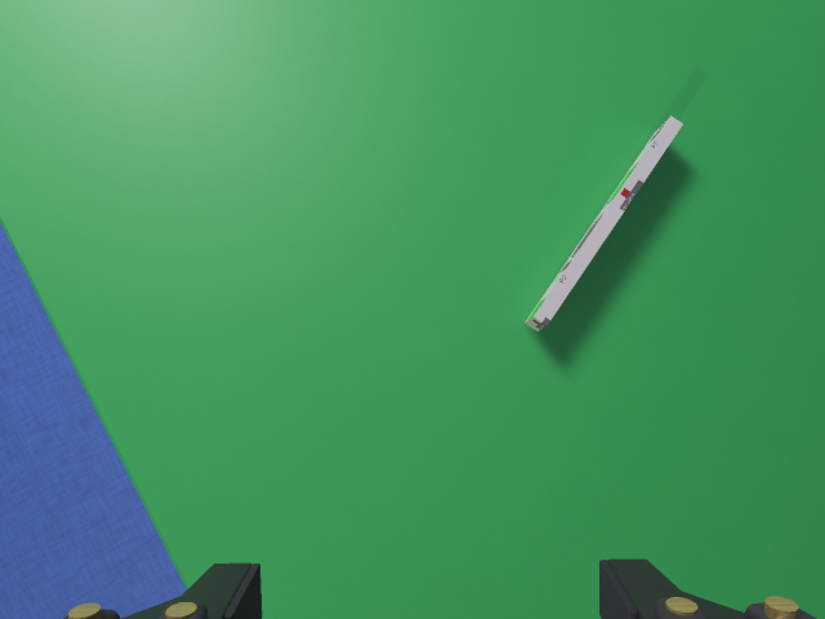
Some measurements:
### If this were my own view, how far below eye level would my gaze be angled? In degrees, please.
About 80°.

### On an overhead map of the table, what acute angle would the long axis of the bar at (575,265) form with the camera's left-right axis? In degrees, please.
About 55°.

